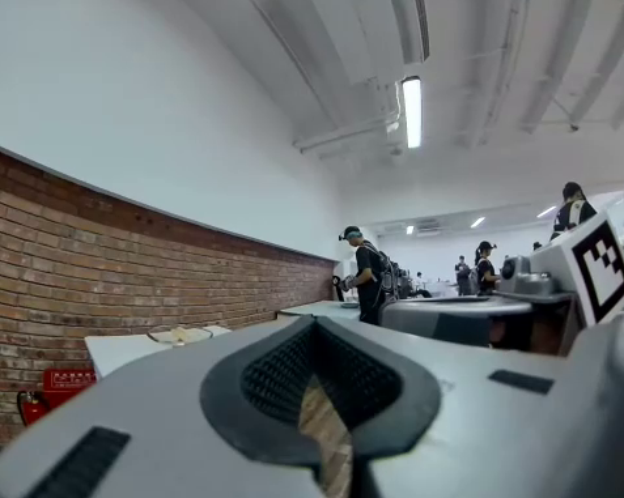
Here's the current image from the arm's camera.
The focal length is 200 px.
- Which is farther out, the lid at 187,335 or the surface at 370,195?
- The surface at 370,195.
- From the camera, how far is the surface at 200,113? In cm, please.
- 109.2 centimetres.
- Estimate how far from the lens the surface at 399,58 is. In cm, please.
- 109.5 centimetres.
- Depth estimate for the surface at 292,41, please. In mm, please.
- 1318 millimetres.
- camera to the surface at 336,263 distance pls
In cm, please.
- 382.9 centimetres.
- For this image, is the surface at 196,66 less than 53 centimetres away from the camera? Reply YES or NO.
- NO.
